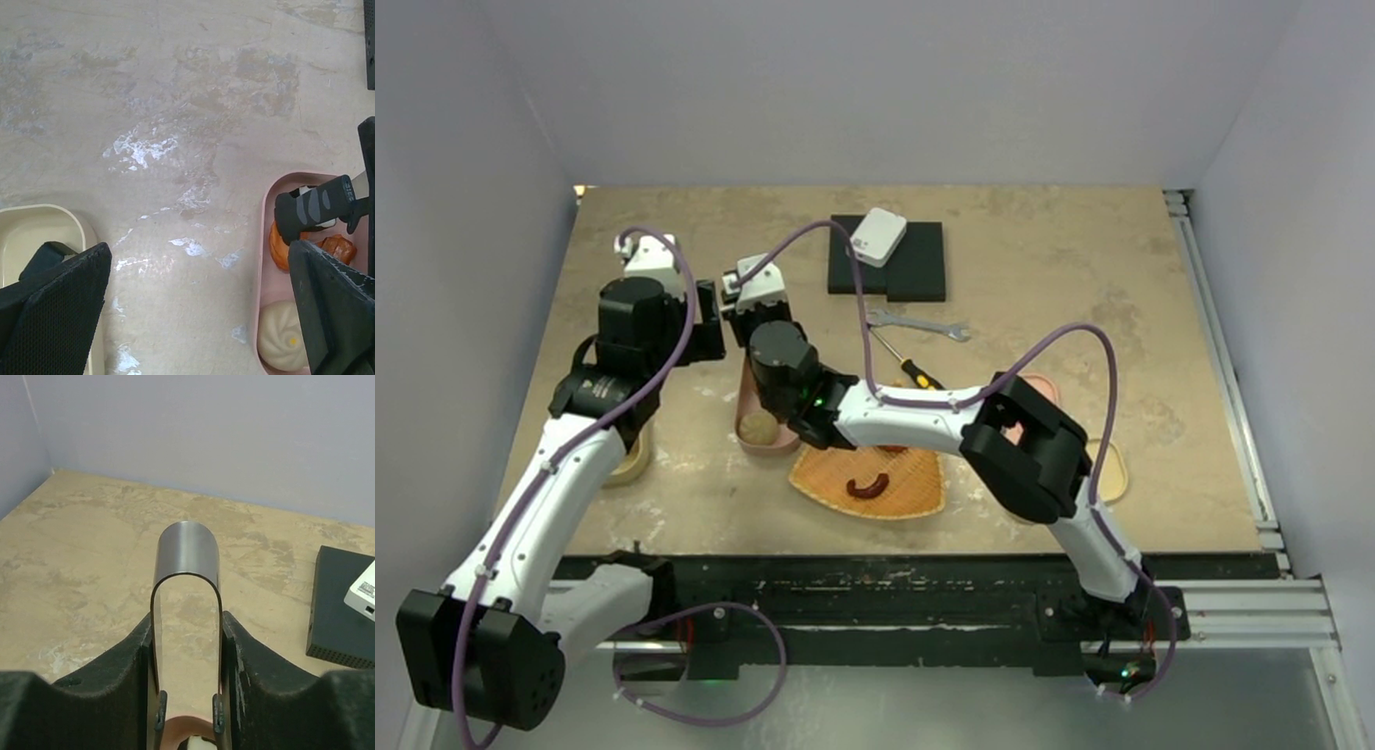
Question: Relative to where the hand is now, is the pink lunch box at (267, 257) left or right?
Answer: right

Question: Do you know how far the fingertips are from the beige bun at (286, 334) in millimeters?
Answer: ~176 millimeters

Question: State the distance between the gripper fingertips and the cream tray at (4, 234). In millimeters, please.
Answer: ~267 millimeters

